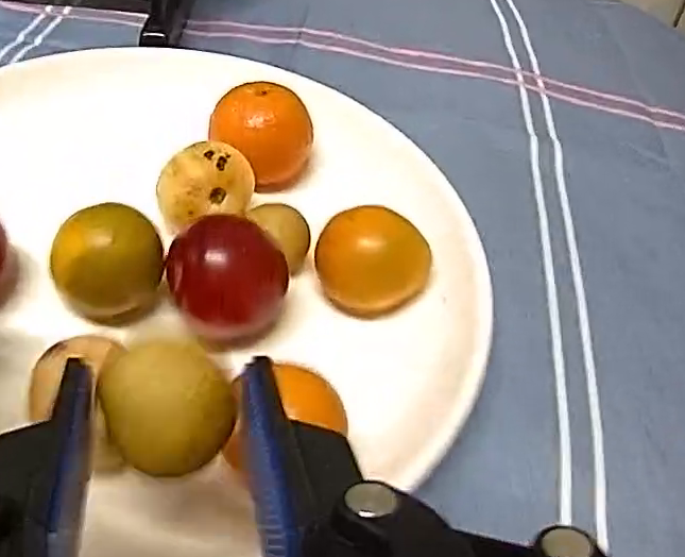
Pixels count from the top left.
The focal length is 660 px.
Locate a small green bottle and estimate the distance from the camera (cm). I don't see any small green bottle in this image.
